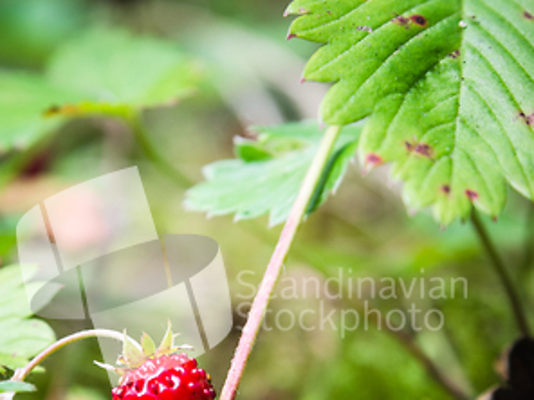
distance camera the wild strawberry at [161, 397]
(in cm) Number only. 9.8
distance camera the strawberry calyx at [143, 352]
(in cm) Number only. 10.7
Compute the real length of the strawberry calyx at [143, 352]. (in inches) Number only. 0.5
